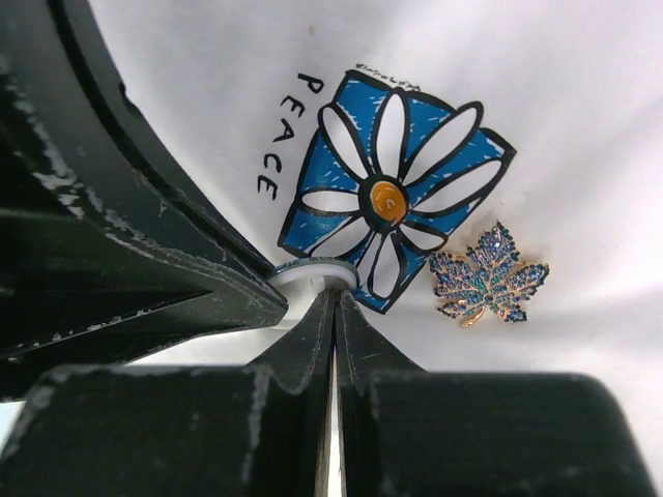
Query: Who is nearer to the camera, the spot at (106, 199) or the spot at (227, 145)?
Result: the spot at (106, 199)
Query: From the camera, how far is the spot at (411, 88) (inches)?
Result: 5.5 inches
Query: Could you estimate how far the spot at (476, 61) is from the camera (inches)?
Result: 5.3 inches
